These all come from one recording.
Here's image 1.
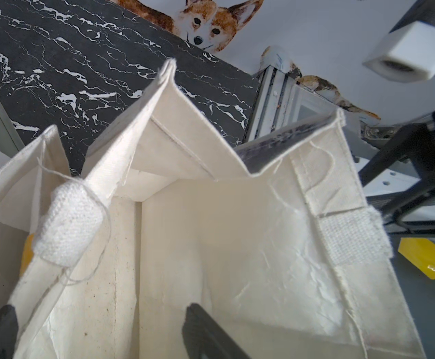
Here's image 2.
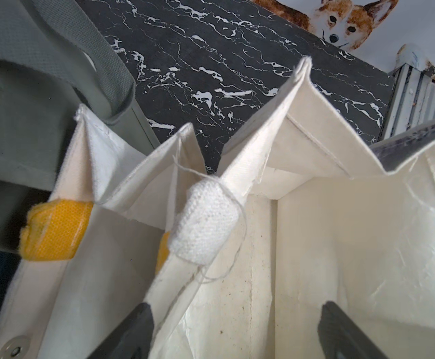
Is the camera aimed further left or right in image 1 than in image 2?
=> right
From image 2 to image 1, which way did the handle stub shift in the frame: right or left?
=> left
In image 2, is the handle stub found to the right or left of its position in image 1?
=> right
